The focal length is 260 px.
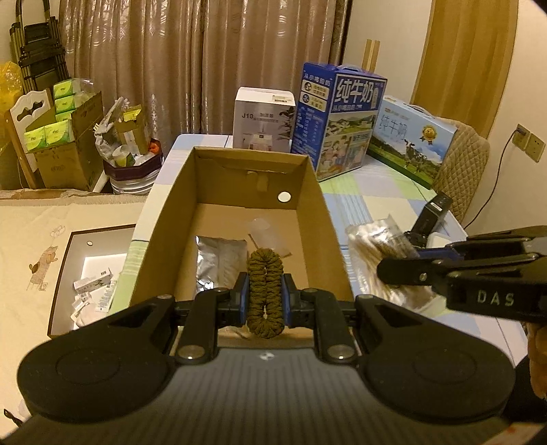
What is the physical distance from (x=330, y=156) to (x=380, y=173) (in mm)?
227

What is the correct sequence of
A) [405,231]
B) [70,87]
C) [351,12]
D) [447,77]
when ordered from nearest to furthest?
[405,231] → [447,77] → [70,87] → [351,12]

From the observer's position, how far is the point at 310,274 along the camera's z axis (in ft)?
1.259

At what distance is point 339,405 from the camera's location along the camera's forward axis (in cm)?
4.1

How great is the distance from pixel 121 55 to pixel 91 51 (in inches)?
10.71

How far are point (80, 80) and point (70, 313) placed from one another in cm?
119.4

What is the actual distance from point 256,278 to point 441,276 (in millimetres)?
110

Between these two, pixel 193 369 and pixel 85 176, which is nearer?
pixel 193 369

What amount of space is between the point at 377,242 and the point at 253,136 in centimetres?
46.1

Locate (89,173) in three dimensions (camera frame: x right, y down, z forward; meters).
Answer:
(-0.832, -0.199, 0.968)

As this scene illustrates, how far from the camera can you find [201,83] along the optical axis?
4.545 feet

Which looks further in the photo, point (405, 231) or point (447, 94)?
point (447, 94)

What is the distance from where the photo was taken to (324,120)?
504 millimetres

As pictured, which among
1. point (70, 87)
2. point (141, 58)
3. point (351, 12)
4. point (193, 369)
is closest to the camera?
point (193, 369)

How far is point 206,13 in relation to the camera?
1.070 metres

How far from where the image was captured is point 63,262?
1.709 ft

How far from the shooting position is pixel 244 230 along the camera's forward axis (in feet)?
1.546

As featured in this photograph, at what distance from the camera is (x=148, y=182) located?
1.080 metres

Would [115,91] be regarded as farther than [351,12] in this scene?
Yes

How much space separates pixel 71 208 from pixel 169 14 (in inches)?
47.69

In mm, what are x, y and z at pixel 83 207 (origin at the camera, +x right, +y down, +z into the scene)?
(-746, -33, 838)

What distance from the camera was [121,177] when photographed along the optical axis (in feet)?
3.356

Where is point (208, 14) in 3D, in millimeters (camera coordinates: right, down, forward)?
(-334, -1135, 1070)
